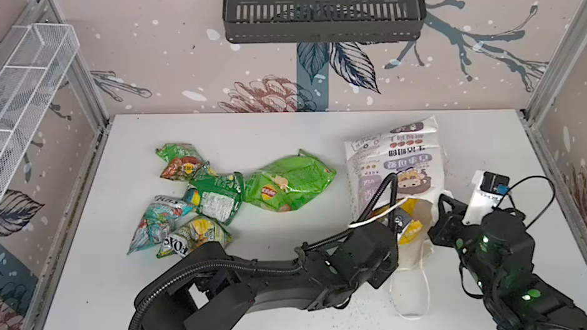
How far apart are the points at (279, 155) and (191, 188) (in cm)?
23.9
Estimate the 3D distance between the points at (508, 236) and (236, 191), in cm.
58.7
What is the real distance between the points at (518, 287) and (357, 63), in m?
0.701
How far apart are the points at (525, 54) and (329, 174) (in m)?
0.586
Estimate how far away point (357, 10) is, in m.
1.074
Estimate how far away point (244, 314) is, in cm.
49.2
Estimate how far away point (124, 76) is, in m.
1.172
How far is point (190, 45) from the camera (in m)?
1.111
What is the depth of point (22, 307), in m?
0.924
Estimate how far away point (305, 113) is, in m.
1.256
